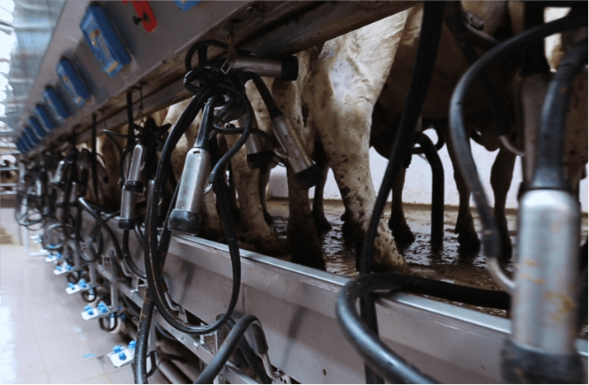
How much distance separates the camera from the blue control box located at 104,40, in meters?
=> I'd say 1.165 m.
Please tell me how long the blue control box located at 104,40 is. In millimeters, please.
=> 200 mm.
